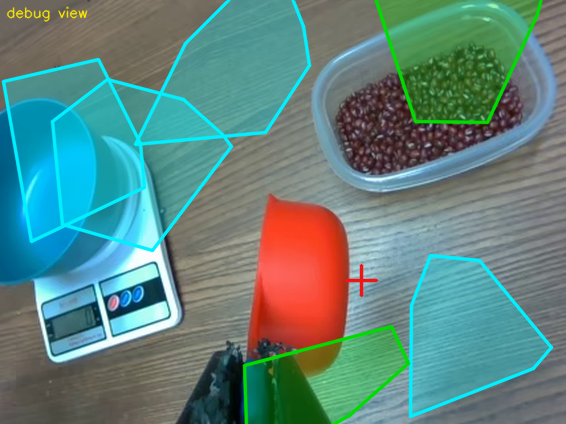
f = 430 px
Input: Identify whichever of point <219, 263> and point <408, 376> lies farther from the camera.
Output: point <219, 263>
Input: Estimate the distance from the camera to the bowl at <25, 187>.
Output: 43.2 centimeters
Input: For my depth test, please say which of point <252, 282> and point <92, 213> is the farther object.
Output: point <252, 282>
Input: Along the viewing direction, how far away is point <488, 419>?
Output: 31.8 centimeters
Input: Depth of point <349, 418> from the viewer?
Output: 34.5 centimeters
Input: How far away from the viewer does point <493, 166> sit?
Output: 35.7 centimeters
